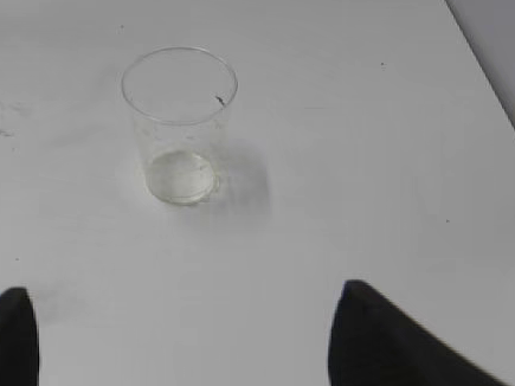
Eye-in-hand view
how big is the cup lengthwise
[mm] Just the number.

108

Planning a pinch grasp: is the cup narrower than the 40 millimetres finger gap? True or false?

false

